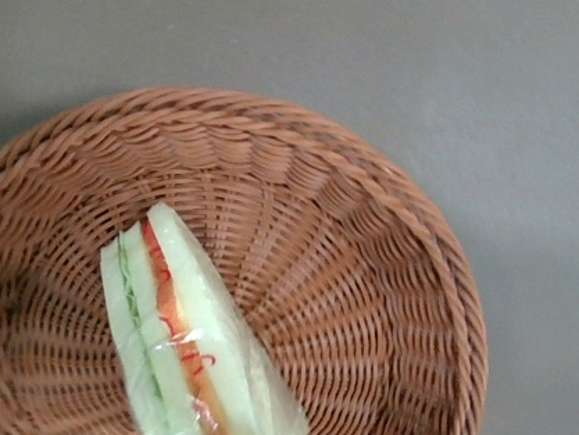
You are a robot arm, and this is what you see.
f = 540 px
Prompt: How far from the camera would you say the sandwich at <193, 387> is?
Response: 21.2 centimeters

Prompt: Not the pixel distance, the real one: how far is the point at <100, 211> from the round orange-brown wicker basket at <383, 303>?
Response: 16.3 centimeters

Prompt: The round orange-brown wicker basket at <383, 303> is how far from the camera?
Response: 30.6 centimeters

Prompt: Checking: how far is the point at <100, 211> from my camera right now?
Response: 28.1 centimeters

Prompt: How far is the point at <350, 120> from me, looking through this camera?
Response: 30.0 centimeters

